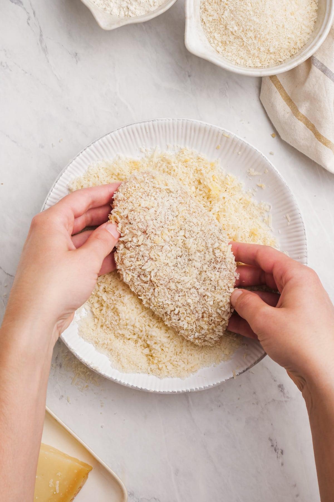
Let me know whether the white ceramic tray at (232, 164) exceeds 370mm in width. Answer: No.
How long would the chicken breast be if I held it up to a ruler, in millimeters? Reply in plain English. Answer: It's 169mm long.
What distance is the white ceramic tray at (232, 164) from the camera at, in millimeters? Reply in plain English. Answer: Its depth is about 519mm.
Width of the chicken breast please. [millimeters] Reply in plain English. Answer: Just about 101mm.
